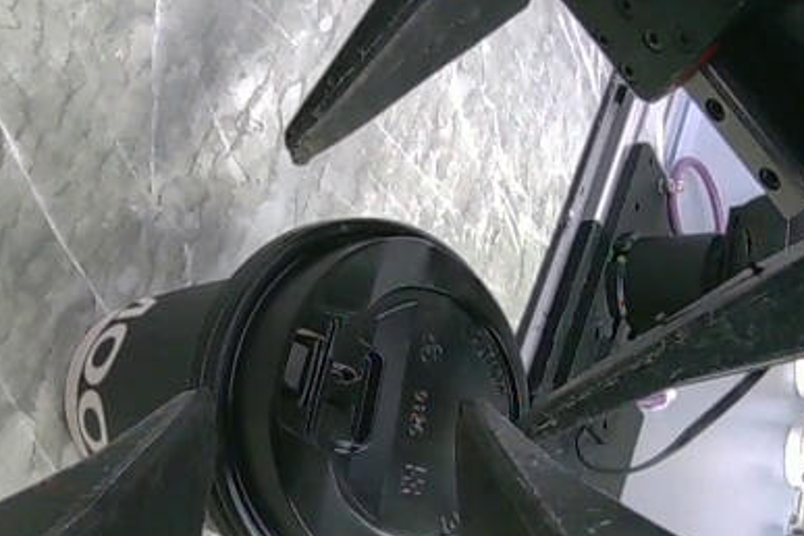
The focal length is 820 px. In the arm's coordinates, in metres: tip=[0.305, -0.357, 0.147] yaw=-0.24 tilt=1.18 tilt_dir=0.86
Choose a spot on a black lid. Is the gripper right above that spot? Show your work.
Black lid: at (364, 352)
Spot straight below the gripper: (293, 411)
Gap right in the image ≈ 0.016 m
Gap up in the image ≈ 0.012 m
Image right, in the arm's axes = (cos(yaw), sin(yaw)) = (cos(-0.24), sin(-0.24)) = (0.971, -0.238)
Image up, in the arm's axes = (-sin(yaw), cos(yaw)) = (0.238, 0.971)
Move = gap right × image right + gap up × image up = 0.016 × (0.971, -0.238) + 0.012 × (0.238, 0.971) = (0.018, 0.008) m
Goal = tip + move = (0.305, -0.357) + (0.018, 0.008) = (0.323, -0.349) m
Length of the move = √(0.018² + 0.008²) = 0.01970 m
Lined up (within 0.02 m)? 0.01970 < 0.02, so yes
